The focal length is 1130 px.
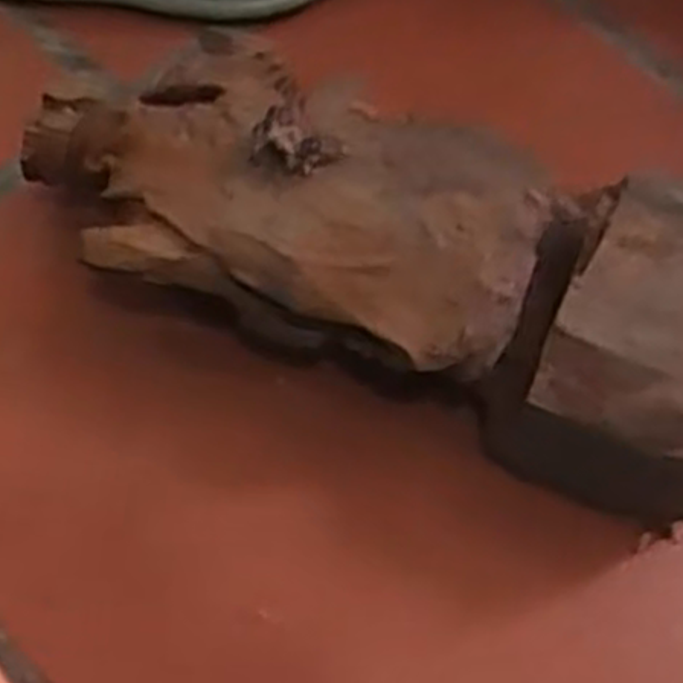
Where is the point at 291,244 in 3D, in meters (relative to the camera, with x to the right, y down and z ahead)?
(-0.023, -0.044, 0.531)

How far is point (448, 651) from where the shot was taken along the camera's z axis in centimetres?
53.0

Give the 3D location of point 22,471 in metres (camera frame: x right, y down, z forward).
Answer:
(-0.160, 0.065, 0.552)

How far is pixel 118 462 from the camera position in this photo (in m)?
0.561

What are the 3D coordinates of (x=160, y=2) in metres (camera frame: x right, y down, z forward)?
(-0.108, -0.200, 0.693)

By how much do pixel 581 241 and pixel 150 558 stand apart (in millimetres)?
250

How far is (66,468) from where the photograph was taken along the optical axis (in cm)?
55.6

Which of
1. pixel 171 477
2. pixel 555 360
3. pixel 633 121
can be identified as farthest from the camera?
pixel 633 121

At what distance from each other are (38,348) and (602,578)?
11.97 inches

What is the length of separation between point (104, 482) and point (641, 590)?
0.874 feet

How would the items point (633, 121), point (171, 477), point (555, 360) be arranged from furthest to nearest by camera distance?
point (633, 121) → point (171, 477) → point (555, 360)

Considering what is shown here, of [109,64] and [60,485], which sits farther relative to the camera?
[109,64]

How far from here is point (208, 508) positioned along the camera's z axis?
21.96 inches

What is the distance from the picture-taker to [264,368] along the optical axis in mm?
591

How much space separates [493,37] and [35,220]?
30.1cm

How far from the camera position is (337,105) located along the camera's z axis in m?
0.570

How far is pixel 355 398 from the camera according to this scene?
0.587 meters

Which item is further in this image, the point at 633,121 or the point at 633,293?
the point at 633,121

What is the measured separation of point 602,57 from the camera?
720 millimetres

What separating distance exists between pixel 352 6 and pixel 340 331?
276mm

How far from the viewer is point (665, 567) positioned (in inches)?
22.08

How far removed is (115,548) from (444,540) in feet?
0.529

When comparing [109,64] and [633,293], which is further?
[109,64]
